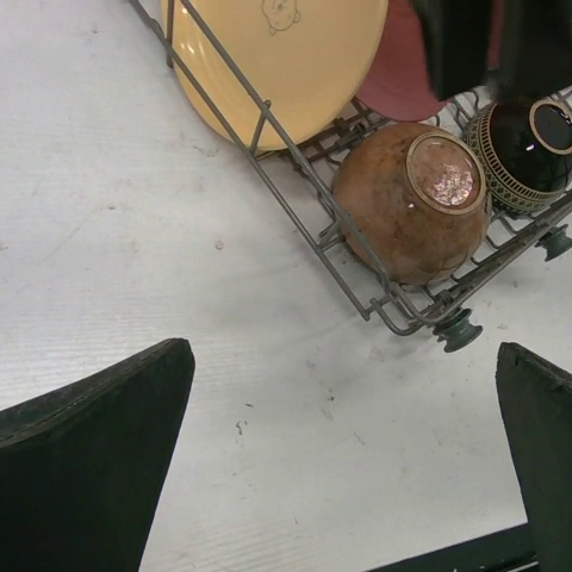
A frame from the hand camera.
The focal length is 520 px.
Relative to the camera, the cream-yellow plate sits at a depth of 0.345 m.
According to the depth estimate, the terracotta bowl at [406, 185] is 0.357 m from the camera.
